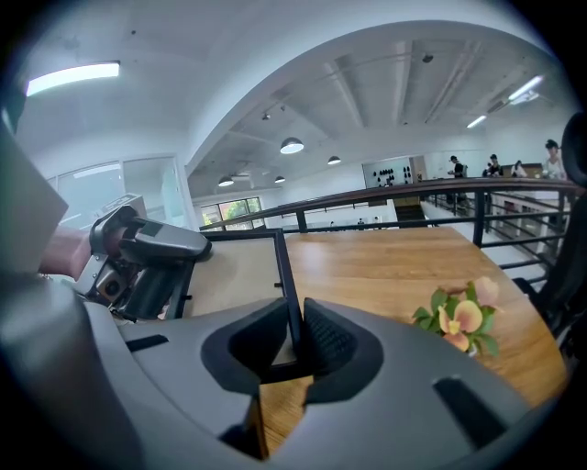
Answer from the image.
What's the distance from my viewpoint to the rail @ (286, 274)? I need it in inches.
Around 5.0 inches.
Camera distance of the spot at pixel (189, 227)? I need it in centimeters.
Approximately 199.9 centimeters.
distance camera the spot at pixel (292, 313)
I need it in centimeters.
Somewhere near 10.5 centimeters.
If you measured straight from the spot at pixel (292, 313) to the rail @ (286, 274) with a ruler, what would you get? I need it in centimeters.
Around 3.5 centimeters.
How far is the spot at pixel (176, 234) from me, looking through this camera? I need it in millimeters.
Estimated at 107 millimeters.
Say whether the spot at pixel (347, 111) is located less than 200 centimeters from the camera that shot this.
No
